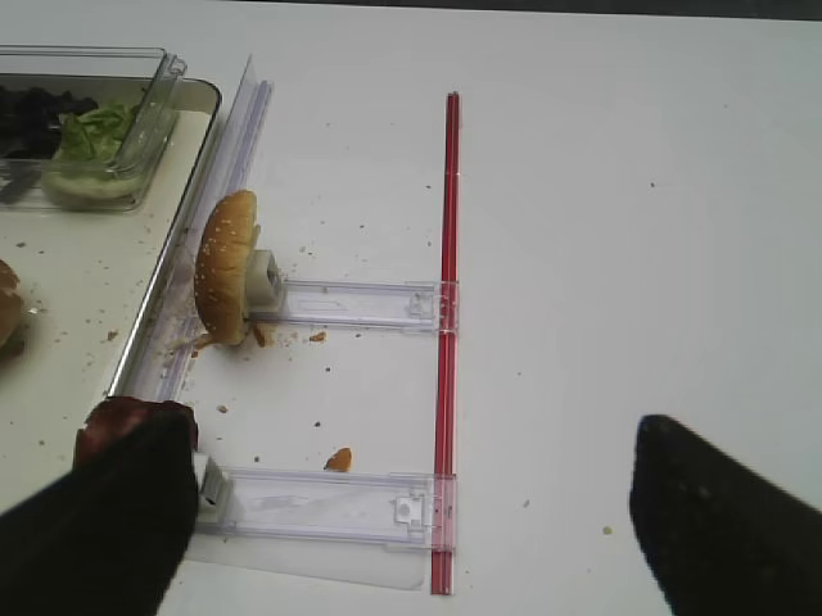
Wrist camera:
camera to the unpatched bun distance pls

13.2 inches

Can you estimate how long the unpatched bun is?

3.4 inches

